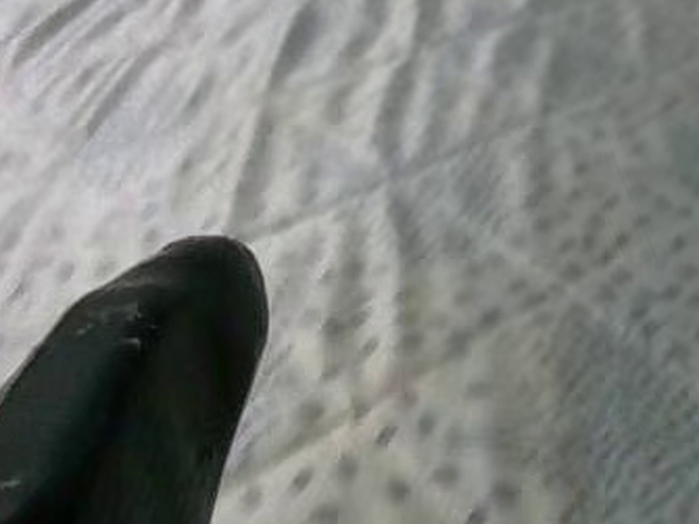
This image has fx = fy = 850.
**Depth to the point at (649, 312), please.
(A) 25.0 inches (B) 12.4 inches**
B

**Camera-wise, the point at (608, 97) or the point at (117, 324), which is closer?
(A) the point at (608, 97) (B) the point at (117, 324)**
B

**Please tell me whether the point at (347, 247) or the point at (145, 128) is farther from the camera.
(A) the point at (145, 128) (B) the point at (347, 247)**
A

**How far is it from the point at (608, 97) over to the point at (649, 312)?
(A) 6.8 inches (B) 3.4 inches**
A

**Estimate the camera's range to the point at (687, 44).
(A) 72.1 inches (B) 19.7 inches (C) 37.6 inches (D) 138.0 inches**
B

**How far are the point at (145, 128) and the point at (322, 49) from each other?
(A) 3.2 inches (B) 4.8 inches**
B

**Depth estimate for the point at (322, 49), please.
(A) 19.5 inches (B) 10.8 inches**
A

